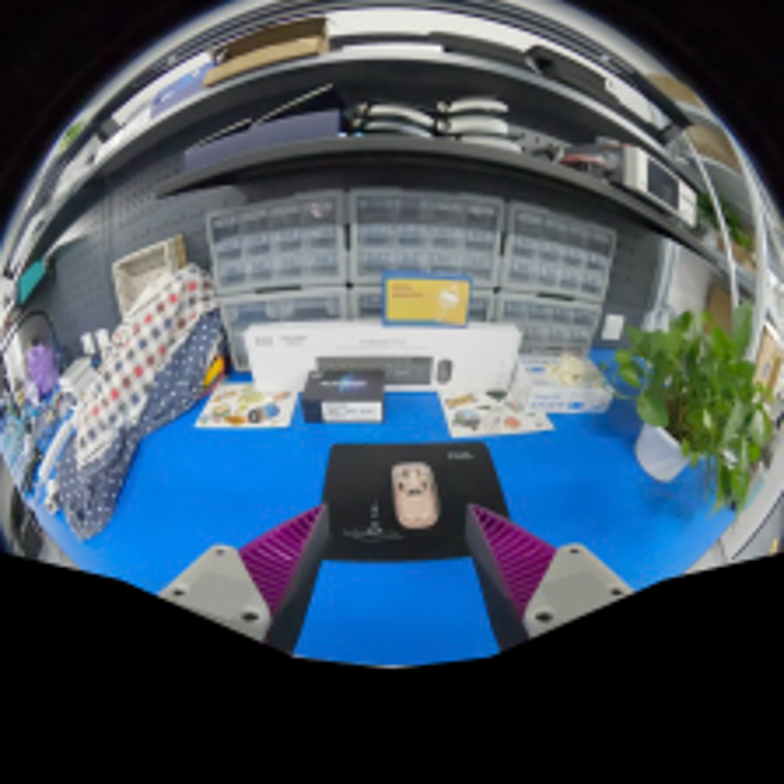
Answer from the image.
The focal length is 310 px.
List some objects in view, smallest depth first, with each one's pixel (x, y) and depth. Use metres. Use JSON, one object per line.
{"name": "pink toy car", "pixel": [414, 495], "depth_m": 0.397}
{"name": "black mouse pad", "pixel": [386, 502], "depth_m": 0.410}
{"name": "clear plastic drawer cabinet", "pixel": [393, 229], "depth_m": 0.500}
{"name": "clear plastic drawer cabinet", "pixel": [271, 243], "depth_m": 0.505}
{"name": "yellow box", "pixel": [411, 299], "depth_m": 0.513}
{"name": "clear plastic drawer cabinet", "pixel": [551, 253], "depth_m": 0.519}
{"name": "small black box", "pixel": [327, 397], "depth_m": 0.522}
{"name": "white tissue box", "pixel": [533, 390], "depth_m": 0.538}
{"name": "sticker sheet", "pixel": [470, 414], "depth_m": 0.569}
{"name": "white keyboard box", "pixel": [281, 355], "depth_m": 0.569}
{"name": "sticker sheet", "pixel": [243, 407], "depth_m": 0.577}
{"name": "clear plastic drawer cabinet", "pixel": [292, 306], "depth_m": 0.581}
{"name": "clear plastic drawer cabinet", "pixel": [365, 302], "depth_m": 0.582}
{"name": "clear plastic drawer cabinet", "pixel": [547, 327], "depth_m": 0.621}

